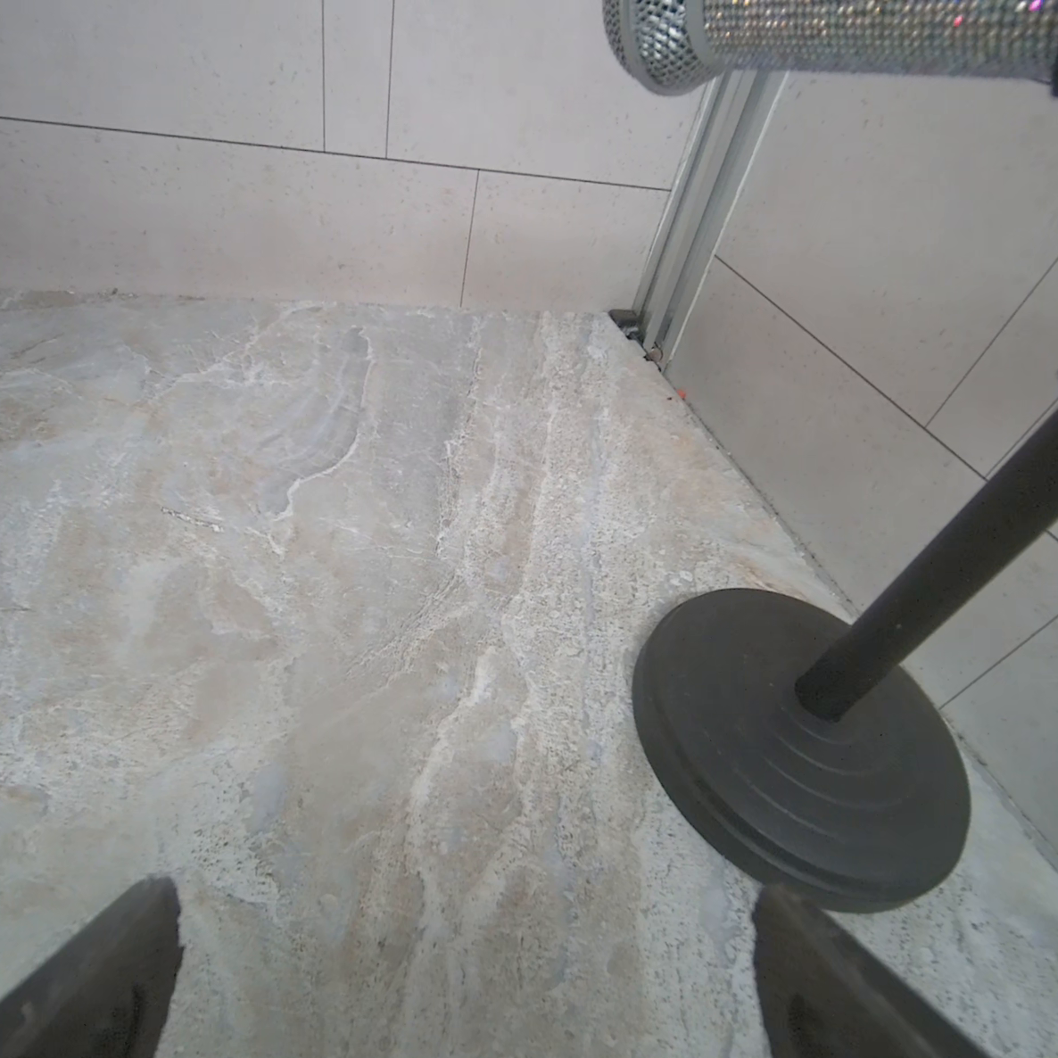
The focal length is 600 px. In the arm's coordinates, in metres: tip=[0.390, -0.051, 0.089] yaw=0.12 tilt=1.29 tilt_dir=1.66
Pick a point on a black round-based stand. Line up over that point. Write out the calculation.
Black round-based stand: pixel (830, 805)
Going straight down, the gripper lands at: (427, 1032)
Error right in the image ≈ 0.122 m
Error up in the image ≈ 0.056 m
Image right, in the arm's axes = (cos(yaw), sin(yaw)) = (cos(0.12), sin(0.12)) = (0.993, 0.120)
Image up, in the arm's axes = (-sin(yaw), cos(yaw)) = (-0.120, 0.993)
Move = error right × image right + error up × image up = 0.122 × (0.993, 0.120) + 0.056 × (-0.120, 0.993) = (0.114, 0.070) m
Target = tip + move = (0.390, -0.051) + (0.114, 0.070) = (0.504, 0.019) m
Distance to move = √(0.114² + 0.070²) = 0.134 m
Already lined up (within 0.02 m)? 0.134 ≥ 0.02, so no
